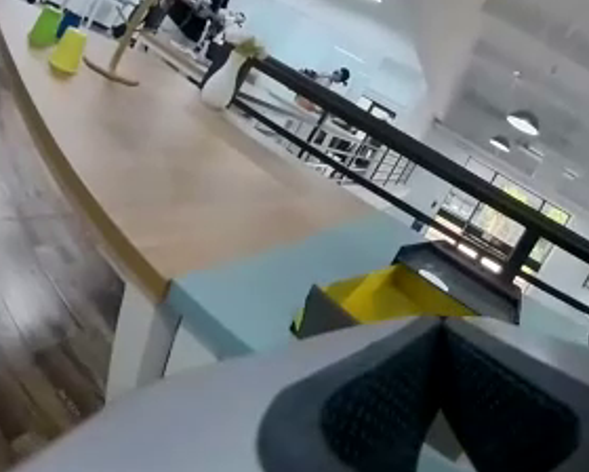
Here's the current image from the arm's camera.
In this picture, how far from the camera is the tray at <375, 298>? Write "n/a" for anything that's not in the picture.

I'd estimate 17.2 in.

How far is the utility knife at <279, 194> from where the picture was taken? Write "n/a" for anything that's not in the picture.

n/a

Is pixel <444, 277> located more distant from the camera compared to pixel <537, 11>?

nope

